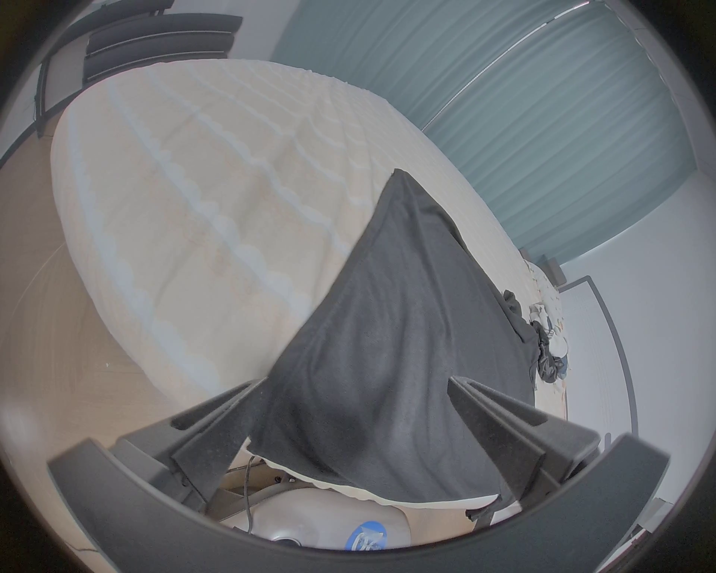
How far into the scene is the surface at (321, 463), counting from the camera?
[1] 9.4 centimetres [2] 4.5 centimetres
[1]
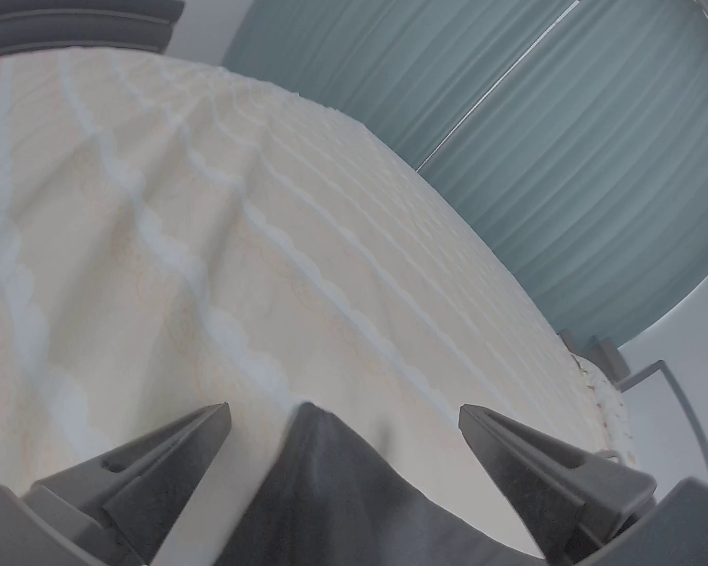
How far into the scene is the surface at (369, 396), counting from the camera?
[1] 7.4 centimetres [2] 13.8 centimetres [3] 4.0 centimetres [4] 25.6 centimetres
[2]
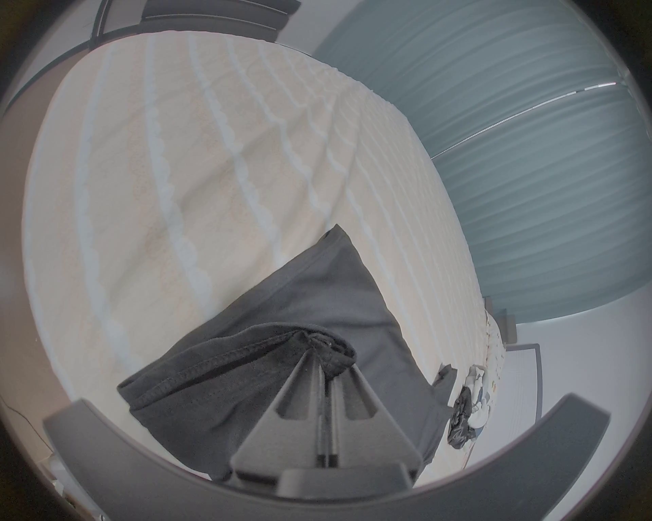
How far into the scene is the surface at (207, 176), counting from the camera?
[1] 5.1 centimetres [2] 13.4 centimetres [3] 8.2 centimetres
[2]
